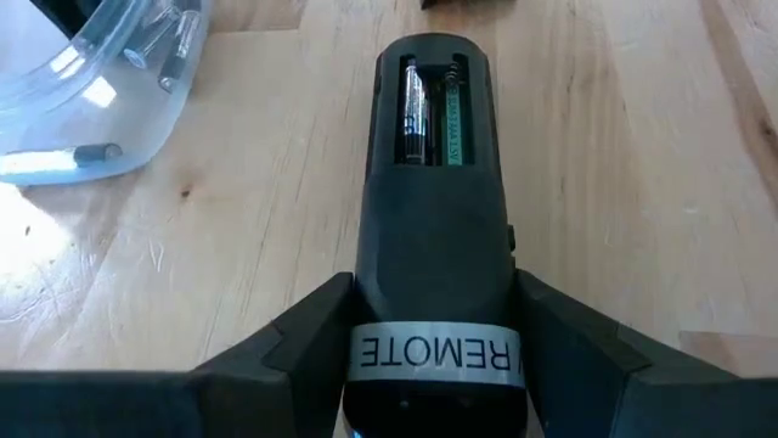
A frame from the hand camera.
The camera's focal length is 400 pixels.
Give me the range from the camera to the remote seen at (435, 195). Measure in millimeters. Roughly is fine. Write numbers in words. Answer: one hundred four millimetres
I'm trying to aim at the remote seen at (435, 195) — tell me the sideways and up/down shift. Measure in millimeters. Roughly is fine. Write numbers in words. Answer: right one millimetre; up twenty-six millimetres
